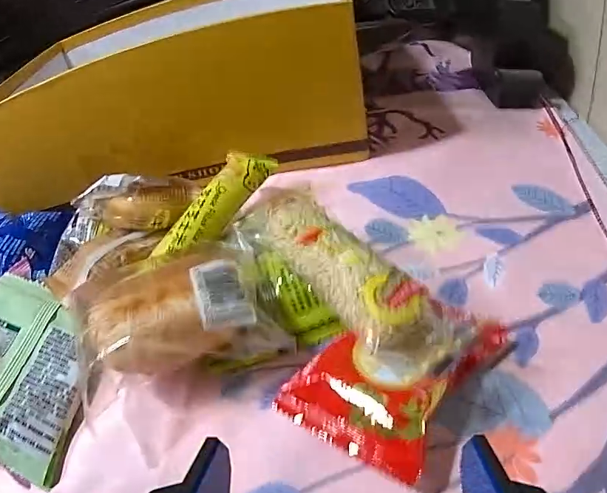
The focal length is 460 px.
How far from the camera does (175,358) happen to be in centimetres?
17.0

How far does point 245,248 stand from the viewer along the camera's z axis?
218 millimetres

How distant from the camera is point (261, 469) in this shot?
0.537 ft

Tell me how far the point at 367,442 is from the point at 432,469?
0.03 m

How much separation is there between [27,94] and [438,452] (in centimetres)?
33.1

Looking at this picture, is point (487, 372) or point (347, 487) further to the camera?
point (487, 372)

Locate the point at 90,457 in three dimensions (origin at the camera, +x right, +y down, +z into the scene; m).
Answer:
(-0.103, 0.093, 0.179)

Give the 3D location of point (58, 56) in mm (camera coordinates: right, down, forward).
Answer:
(-288, -234, 446)

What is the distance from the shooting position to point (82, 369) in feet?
0.68

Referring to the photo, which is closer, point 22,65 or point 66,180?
point 66,180

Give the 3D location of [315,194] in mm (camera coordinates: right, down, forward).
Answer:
(7, -35, 299)

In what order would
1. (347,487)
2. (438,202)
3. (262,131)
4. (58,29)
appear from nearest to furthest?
(347,487) < (438,202) < (262,131) < (58,29)

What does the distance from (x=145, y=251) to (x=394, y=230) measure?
0.14 metres

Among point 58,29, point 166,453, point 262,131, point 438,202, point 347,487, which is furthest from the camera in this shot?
point 58,29

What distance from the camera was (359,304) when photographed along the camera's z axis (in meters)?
0.17

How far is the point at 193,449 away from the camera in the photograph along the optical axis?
0.17 metres

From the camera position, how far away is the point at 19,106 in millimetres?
271

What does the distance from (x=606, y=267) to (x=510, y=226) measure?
0.202 ft

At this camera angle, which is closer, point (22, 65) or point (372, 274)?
point (372, 274)

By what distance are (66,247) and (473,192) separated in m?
0.27

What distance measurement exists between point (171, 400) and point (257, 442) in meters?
0.05

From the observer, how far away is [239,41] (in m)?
0.26

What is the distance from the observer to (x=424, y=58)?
0.46 metres
